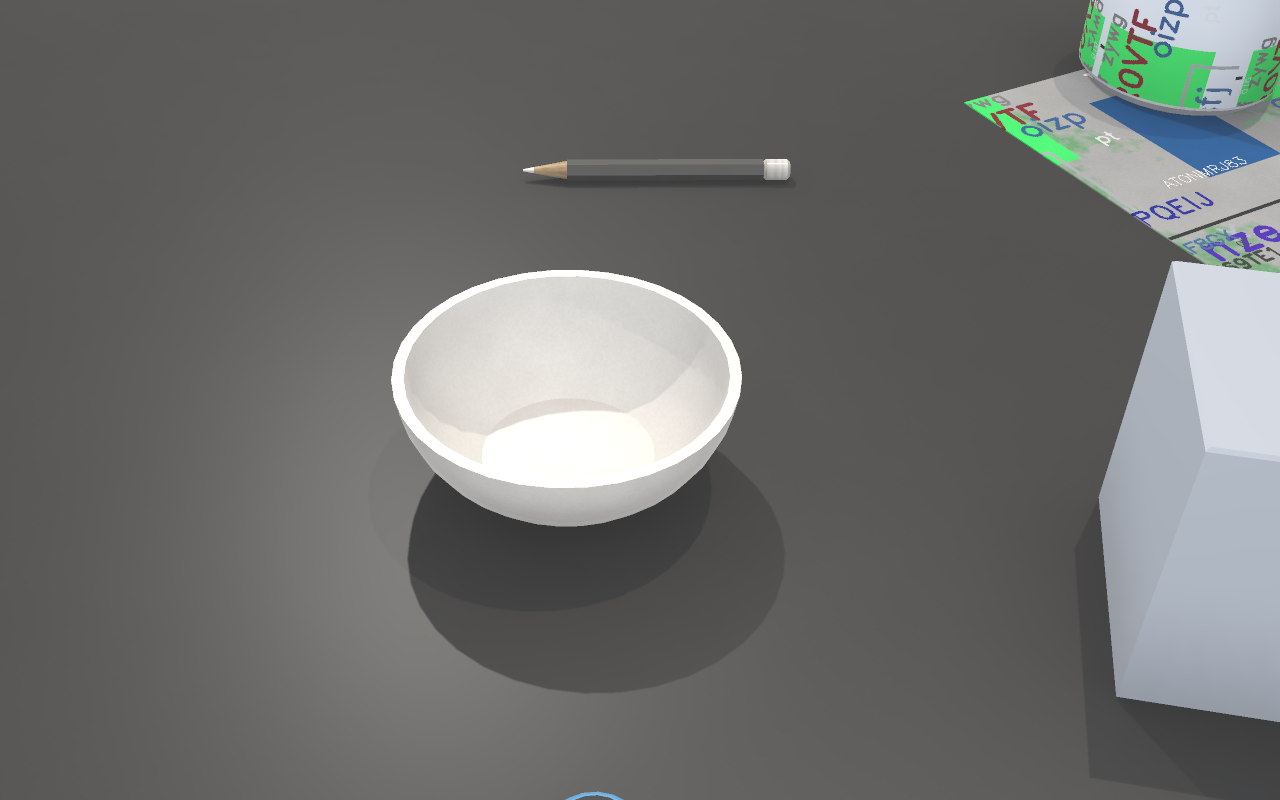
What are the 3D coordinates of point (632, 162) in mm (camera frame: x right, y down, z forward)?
(-3, -80, 488)

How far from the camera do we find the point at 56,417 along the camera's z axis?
0.390m

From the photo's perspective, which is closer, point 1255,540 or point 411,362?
point 1255,540

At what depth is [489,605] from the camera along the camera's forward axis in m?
0.342

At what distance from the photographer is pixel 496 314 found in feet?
1.280

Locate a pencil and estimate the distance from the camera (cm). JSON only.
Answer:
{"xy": [666, 169], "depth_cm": 48.8}

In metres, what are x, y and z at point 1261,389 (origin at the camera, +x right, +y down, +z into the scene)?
(0.125, -0.002, 0.291)

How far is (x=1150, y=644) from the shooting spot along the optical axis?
1.023ft

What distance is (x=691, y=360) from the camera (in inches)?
15.07

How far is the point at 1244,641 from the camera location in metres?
0.306

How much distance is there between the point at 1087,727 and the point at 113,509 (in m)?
0.239

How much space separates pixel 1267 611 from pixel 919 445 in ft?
0.361

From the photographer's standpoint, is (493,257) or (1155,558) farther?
(493,257)

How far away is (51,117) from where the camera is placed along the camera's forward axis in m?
0.516

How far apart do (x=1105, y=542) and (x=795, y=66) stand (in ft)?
0.874

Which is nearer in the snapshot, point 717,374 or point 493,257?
point 717,374

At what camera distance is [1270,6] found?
1.663 feet
